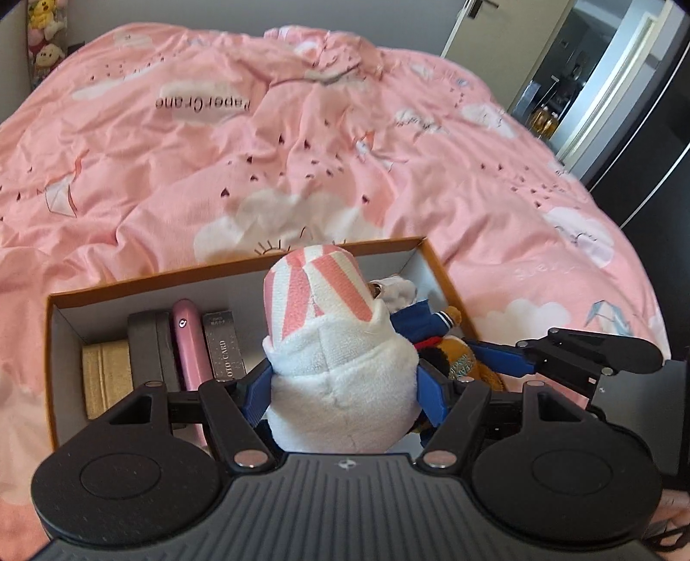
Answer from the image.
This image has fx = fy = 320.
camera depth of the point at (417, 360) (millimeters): 131
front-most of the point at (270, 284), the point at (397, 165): point at (270, 284)
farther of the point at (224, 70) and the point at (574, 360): point at (224, 70)
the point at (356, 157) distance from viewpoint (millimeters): 482
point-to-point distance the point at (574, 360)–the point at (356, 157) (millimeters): 432
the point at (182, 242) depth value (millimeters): 288
